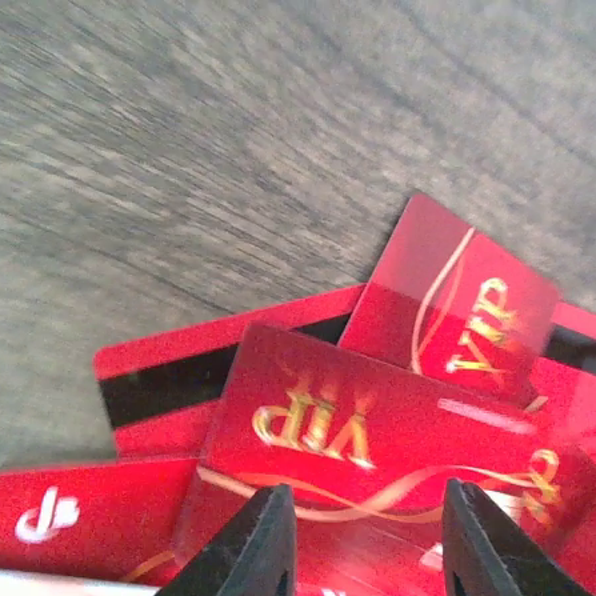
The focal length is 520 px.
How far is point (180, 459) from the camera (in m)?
0.111
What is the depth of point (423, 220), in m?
0.136
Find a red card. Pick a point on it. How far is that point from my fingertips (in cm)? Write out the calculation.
Where the fingertips would meet: at (370, 514), depth ≈ 9.5 cm
Red card: at (451, 310), depth ≈ 13.7 cm
Ahead = object depth - fingertip depth = 13.7 - 9.5 = 4.2 cm
Right of the fingertips ≈ 2.1 cm
Down from the fingertips ≈ -3.8 cm
Distance = sqrt(ahead^2 + right^2 + down^2) = sqrt(4.2^2 + 2.1^2 + (-3.8)^2) = 6.0 cm
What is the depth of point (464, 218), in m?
0.142
